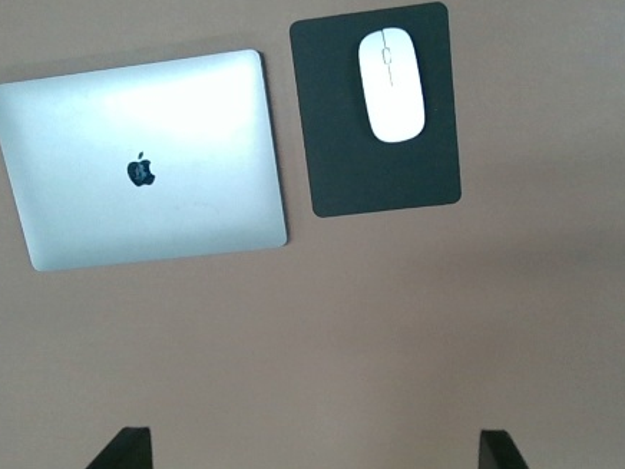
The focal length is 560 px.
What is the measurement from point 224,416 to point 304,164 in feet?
1.08

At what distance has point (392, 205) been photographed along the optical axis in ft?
2.01

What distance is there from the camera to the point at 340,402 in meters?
0.67

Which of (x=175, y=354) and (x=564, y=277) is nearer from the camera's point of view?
(x=564, y=277)

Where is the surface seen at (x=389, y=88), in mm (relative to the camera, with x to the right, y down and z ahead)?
(79, -149, 565)

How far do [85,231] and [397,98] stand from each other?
38.4 cm

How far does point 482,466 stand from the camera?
0.14 metres

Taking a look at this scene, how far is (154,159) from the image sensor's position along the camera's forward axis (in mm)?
626

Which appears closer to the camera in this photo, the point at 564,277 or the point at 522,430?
the point at 564,277

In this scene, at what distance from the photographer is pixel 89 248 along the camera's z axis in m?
0.66

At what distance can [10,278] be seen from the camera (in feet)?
2.25

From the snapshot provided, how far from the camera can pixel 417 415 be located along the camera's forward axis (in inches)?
26.16

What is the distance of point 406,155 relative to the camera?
599mm

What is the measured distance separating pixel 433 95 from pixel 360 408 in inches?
14.79

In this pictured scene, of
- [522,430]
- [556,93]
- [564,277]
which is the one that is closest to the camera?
[556,93]

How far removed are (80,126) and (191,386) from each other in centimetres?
32.8

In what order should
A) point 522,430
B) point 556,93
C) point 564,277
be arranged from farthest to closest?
point 522,430 > point 564,277 > point 556,93

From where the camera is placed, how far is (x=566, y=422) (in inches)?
25.36

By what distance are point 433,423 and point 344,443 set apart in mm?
113

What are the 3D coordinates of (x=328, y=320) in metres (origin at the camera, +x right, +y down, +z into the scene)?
(0.020, 0.101, 0.651)

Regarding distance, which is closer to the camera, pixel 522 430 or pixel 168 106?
pixel 168 106

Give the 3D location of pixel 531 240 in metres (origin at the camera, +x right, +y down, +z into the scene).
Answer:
(0.243, 0.006, 0.603)

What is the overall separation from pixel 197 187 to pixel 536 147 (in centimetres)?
37.2
